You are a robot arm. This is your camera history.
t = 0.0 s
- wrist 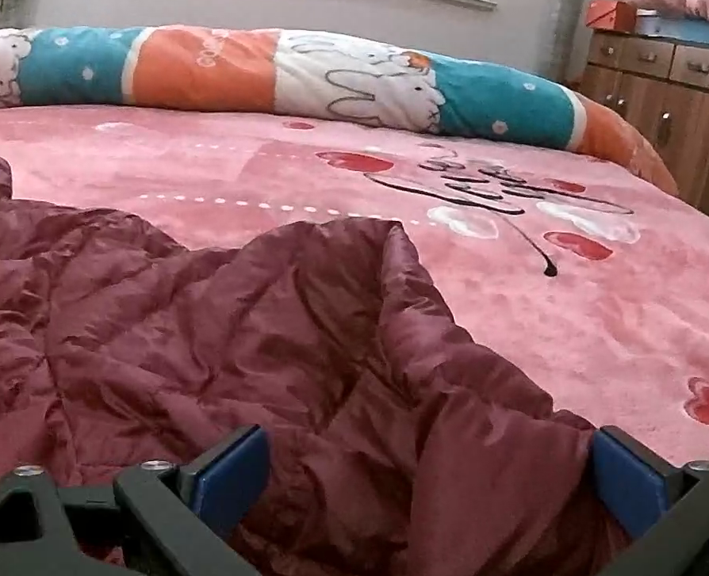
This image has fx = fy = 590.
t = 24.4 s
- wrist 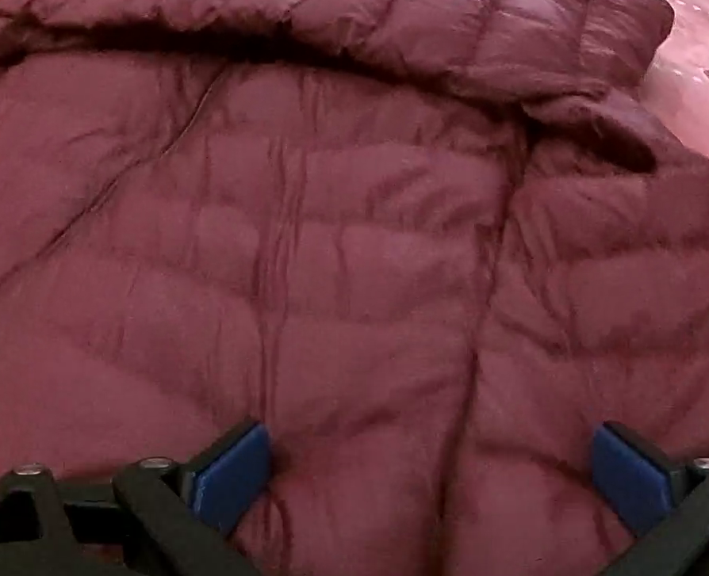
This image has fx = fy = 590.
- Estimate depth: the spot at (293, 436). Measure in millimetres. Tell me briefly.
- Depth: 161 mm.
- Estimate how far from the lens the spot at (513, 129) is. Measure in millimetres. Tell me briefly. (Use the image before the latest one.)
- 926 mm from the camera.
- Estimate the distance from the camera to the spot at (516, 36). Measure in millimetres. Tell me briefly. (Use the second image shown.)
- Roughly 286 mm.
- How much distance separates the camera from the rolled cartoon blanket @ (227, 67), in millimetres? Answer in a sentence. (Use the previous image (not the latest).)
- The camera is 881 mm from the rolled cartoon blanket @ (227, 67).
